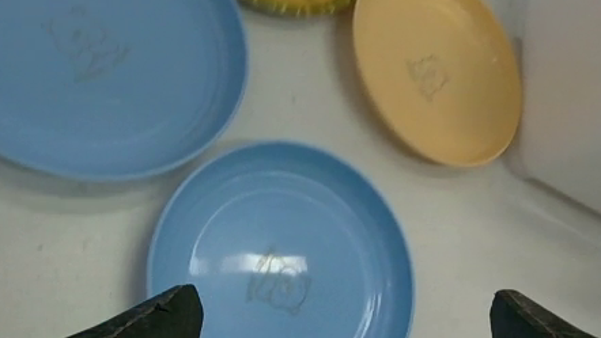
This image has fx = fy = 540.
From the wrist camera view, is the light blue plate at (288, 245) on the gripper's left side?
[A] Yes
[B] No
[A]
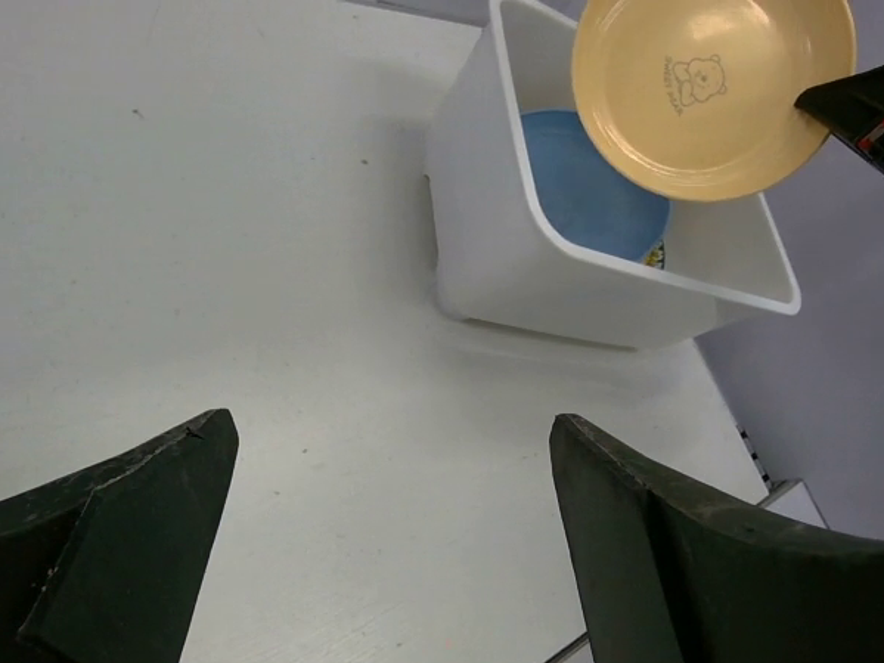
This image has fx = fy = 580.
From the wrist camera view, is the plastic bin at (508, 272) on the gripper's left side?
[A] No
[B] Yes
[A]
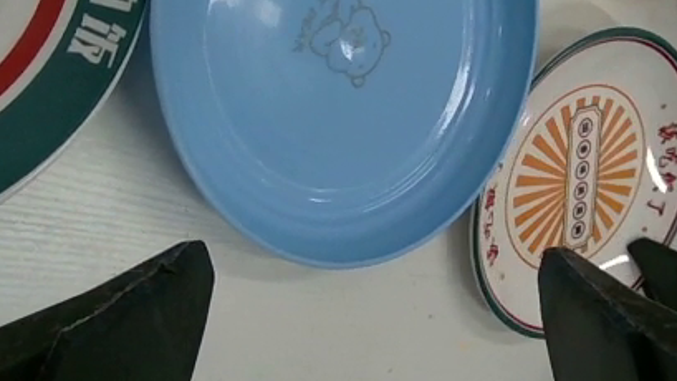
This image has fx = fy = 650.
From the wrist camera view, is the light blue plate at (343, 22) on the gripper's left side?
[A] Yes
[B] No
[A]
